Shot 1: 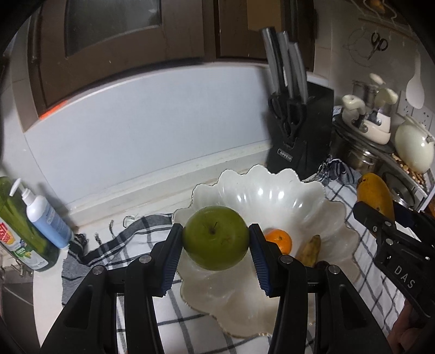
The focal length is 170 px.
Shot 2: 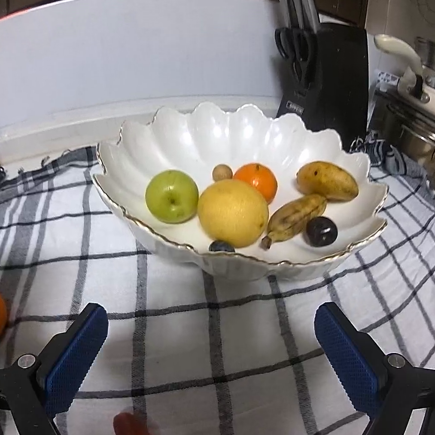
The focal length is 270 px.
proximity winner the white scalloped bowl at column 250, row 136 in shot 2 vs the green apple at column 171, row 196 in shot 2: the green apple
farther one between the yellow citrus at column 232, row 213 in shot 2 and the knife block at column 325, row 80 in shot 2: the knife block
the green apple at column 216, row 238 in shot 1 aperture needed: 4.4 cm
